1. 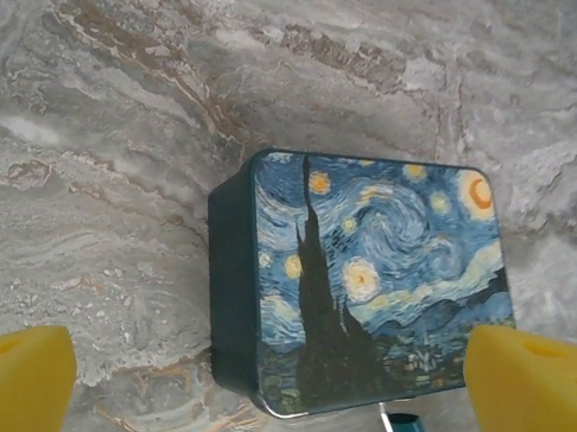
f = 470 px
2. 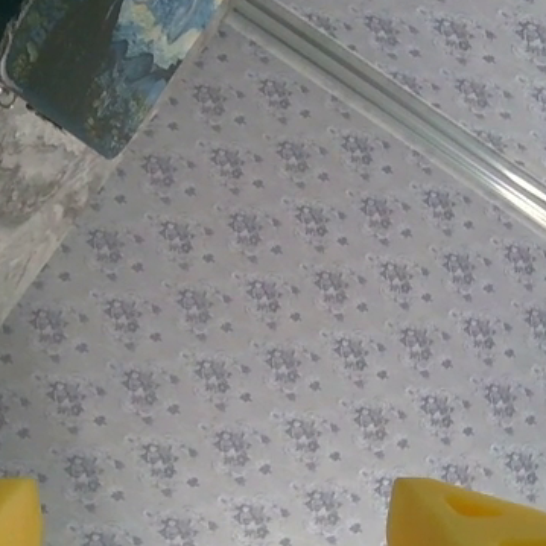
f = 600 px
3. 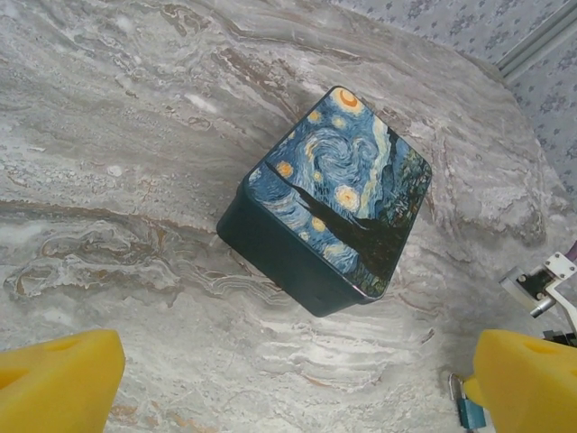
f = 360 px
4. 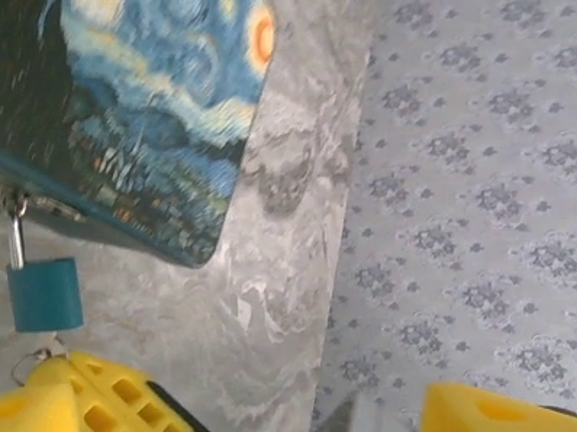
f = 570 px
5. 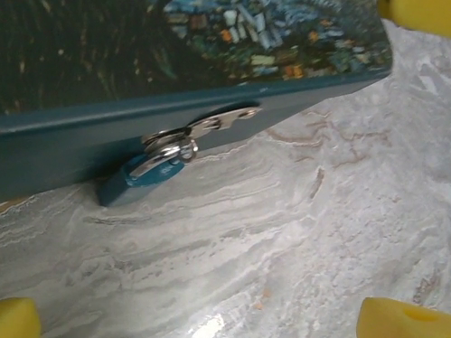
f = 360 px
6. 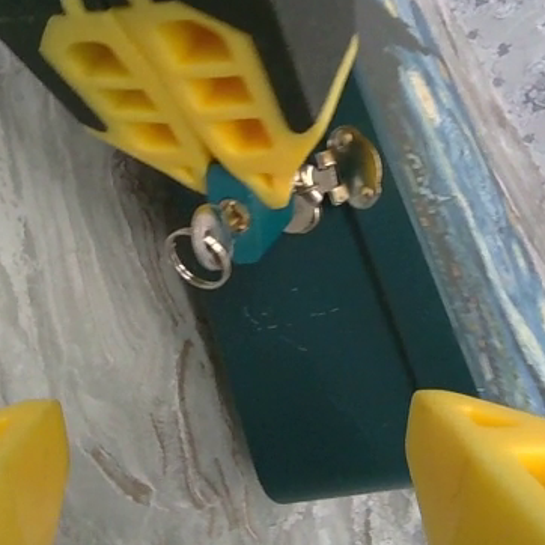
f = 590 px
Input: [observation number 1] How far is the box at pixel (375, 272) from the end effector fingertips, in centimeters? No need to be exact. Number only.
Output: 17
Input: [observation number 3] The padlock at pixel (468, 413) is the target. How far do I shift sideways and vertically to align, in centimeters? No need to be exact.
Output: 16 right, 23 down
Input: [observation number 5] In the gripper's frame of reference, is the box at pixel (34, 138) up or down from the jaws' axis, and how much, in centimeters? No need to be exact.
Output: 5 up
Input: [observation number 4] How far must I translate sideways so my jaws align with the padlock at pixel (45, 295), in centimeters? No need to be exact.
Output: 7 left
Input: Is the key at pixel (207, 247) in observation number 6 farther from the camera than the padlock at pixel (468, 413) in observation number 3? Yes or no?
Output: no
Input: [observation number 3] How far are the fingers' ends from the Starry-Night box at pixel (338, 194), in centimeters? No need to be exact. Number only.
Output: 19
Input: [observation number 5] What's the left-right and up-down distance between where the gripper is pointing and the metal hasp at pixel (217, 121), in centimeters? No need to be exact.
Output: 0 right, 5 up
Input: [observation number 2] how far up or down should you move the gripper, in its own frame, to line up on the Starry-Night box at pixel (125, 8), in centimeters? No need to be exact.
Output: 7 up
